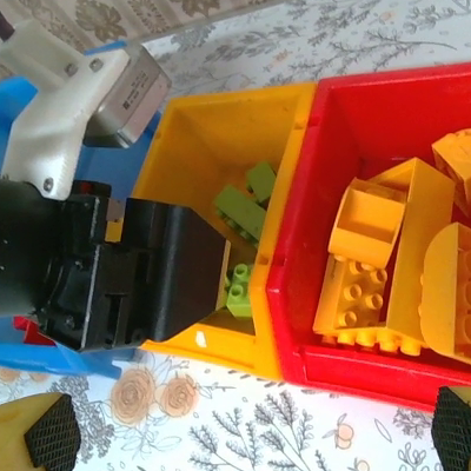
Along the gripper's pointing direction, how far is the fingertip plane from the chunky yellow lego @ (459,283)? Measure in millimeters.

119

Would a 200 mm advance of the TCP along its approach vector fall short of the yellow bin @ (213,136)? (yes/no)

Yes

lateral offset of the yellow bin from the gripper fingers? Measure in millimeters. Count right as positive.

-26

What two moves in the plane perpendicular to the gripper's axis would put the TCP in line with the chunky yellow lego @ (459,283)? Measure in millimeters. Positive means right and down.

[+101, +41]

